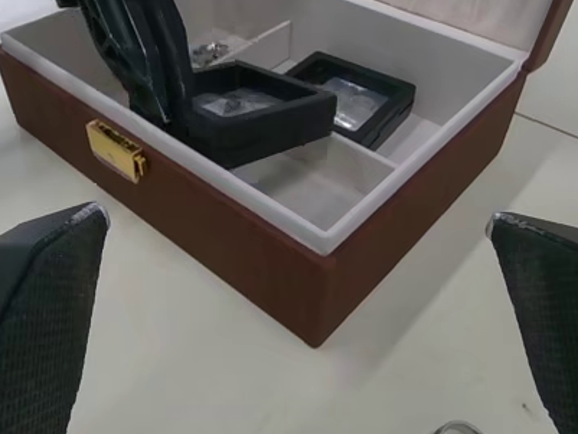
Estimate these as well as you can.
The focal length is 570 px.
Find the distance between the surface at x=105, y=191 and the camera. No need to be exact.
Looking through the camera, the surface at x=105, y=191 is about 29 centimeters away.
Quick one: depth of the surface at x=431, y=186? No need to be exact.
From where the picture was taken, the surface at x=431, y=186 is about 25 centimeters away.
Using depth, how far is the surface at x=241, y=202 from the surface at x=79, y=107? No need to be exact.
The surface at x=241, y=202 and the surface at x=79, y=107 sit about 10 centimeters from each other.
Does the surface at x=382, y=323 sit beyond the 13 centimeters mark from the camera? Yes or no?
yes
